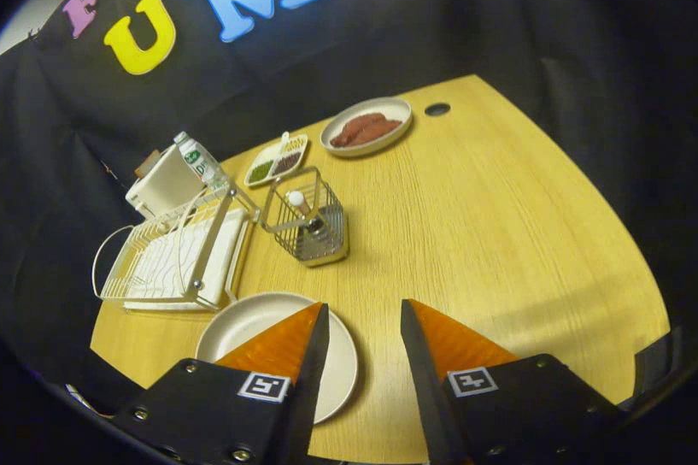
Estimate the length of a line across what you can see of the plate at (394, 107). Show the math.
Real size ~ 20.4 cm
Opposite edges: (321, 142), (410, 112)
Size in pixels = sqrt((410 - 321)**2 + (142 - 112)**2) = 94 px
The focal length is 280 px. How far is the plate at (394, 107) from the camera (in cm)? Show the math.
Distance = focal length * real size / size in pixels = 280 * 20.4 / 94 = 60.8 cm
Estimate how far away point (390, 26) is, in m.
0.593
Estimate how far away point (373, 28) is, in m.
0.598
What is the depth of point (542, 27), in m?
0.486
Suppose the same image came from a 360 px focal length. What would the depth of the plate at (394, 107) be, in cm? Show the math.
Distance = focal length * real size / size in pixels = 360 * 20.4 / 94 = 78.1 cm
